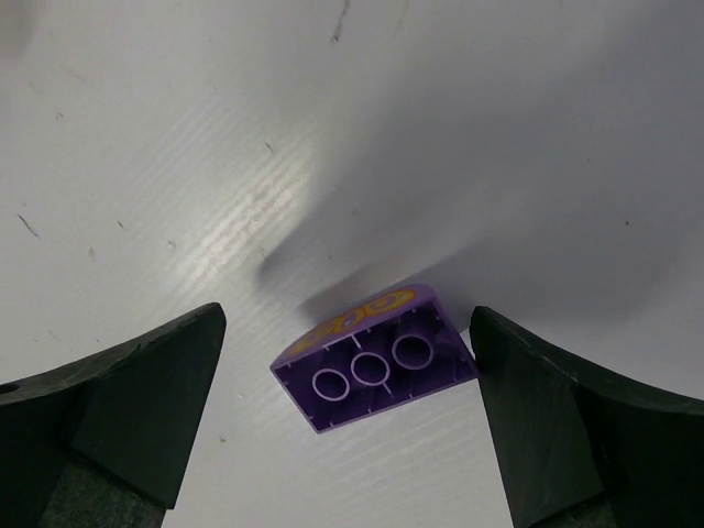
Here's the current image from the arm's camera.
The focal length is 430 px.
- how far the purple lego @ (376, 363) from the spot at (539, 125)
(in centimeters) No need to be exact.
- 9 cm
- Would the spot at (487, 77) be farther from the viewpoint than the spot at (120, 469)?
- yes
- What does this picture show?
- A purple toy building brick with yellow-orange lettering lies on its side on a scuffed white surface, between two dark gripper fingers.
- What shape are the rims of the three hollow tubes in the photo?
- Round, like circles
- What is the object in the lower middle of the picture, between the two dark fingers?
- It is a purple toy building brick.
